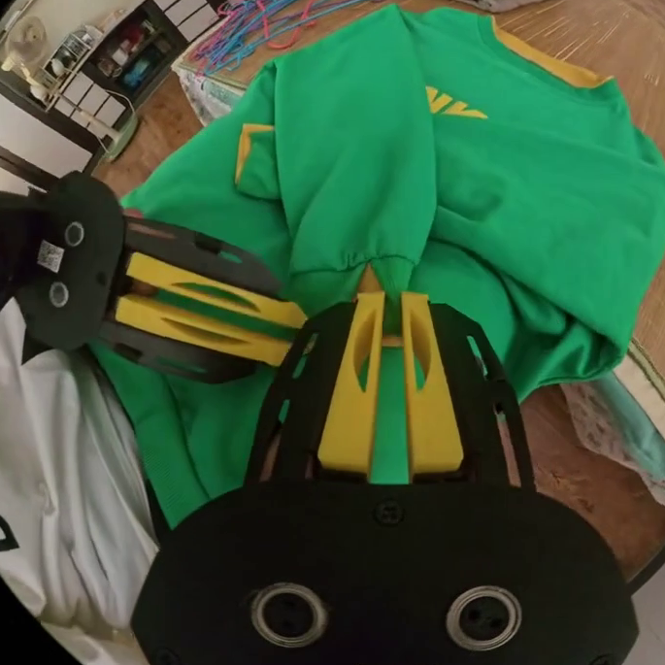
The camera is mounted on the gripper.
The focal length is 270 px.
Input: Checking: how far is pixel (619, 281) from my camera right now?
(a) 12.7cm (b) 26.7cm
Output: (a) 12.7cm
Input: Not the pixel distance, the real one: how far is pixel (619, 281) from pixel (275, 97)?
(a) 22.4cm (b) 68.2cm (c) 12.8cm (d) 39.1cm
Output: (d) 39.1cm
Input: Check whether the distance from the camera to pixel (581, 328) exceeds 29cm.
(a) Yes (b) No
Output: (b) No
Input: From where the camera is, is pixel (275, 97) the more distant one compared to pixel (525, 309)?
(a) No (b) Yes
Output: (b) Yes
Input: Looking at this photo, what's the depth of pixel (562, 116)?
(a) 15.4cm (b) 32.1cm (c) 7.4cm
Output: (a) 15.4cm
Input: How far is it from pixel (525, 309) over to pixel (625, 239)?
(a) 11.6cm (b) 22.5cm
Output: (a) 11.6cm
Input: Pixel (625, 239) is less than 30cm from camera, true?
(a) Yes (b) No
Output: (a) Yes
